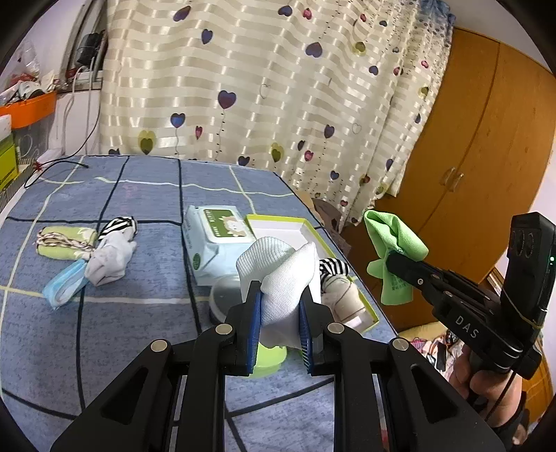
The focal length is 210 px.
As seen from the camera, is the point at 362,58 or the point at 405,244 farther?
the point at 362,58

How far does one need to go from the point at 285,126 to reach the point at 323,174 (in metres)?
0.356

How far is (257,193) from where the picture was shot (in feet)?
1.885

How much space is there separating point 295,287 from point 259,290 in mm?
19

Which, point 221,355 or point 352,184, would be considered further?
point 352,184

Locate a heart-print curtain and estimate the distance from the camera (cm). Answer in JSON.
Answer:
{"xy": [278, 87], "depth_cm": 59.5}

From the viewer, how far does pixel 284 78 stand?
1.910 ft

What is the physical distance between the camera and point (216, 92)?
56.0 cm

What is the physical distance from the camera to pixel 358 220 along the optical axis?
3.588 ft

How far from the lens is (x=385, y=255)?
175mm

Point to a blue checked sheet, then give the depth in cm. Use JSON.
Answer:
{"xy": [139, 195], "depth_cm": 38.5}

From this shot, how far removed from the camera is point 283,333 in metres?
0.104

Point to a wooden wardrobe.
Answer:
[480,139]

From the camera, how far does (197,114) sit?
560 mm

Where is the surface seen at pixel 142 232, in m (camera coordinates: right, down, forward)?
(-0.230, -0.002, 0.316)

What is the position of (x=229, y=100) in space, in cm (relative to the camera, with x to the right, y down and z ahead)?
(-15.4, -43.8, 59.7)

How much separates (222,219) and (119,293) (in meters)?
0.189

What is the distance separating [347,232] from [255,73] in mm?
987

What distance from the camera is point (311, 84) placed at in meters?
0.602

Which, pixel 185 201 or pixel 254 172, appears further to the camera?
pixel 254 172
